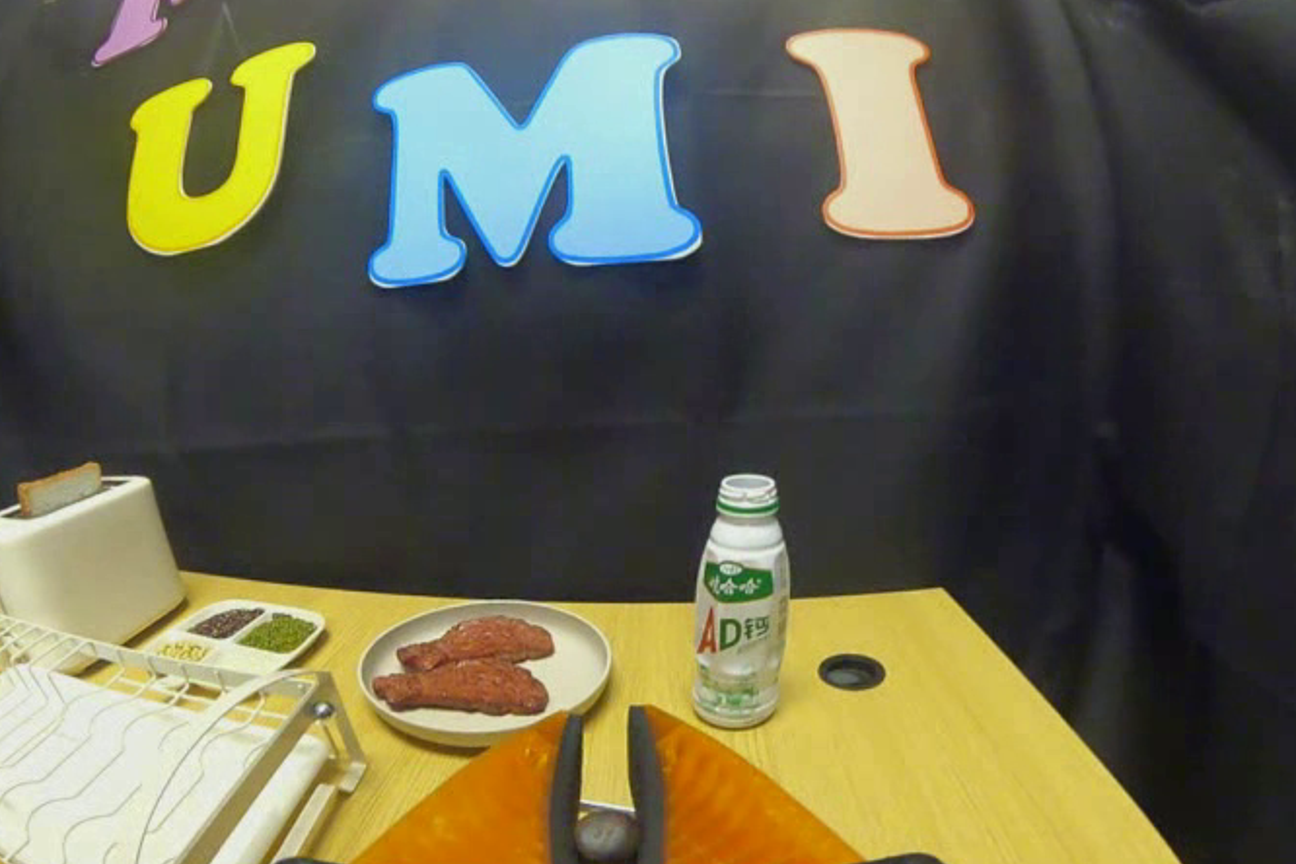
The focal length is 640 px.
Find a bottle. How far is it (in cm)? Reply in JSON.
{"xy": [742, 604], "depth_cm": 37.3}
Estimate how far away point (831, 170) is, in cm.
54.2
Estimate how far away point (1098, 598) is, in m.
0.589
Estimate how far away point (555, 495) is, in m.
0.639
